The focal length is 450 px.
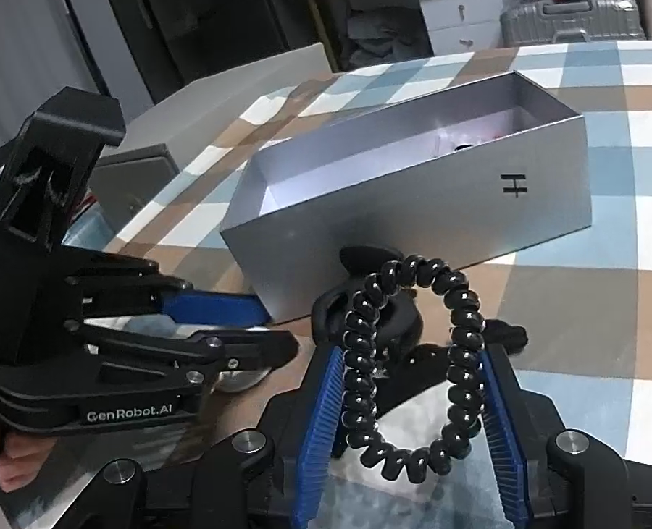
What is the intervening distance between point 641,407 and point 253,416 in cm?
16.7

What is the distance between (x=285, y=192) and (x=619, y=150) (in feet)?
0.765

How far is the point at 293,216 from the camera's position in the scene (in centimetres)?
20.6

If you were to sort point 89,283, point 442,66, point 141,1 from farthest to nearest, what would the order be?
point 141,1 → point 442,66 → point 89,283

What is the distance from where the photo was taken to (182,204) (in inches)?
18.14

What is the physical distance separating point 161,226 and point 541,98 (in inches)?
14.45

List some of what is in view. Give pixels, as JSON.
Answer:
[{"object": "black spiral hair tie", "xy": [414, 367]}]

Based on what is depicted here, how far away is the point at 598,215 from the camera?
8.31 inches

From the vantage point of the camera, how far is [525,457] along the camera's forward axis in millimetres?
71

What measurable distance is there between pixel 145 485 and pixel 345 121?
24.6 centimetres

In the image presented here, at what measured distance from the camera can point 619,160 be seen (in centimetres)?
23.9

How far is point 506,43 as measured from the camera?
1.288 meters

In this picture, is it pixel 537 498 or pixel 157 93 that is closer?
pixel 537 498

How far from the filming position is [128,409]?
13.9cm

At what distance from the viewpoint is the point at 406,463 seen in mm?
114

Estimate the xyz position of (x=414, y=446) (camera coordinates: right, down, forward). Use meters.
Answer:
(0.031, 0.070, 0.160)

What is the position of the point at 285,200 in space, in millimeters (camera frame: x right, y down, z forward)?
(-29, -44, 306)

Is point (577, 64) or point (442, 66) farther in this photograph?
point (442, 66)
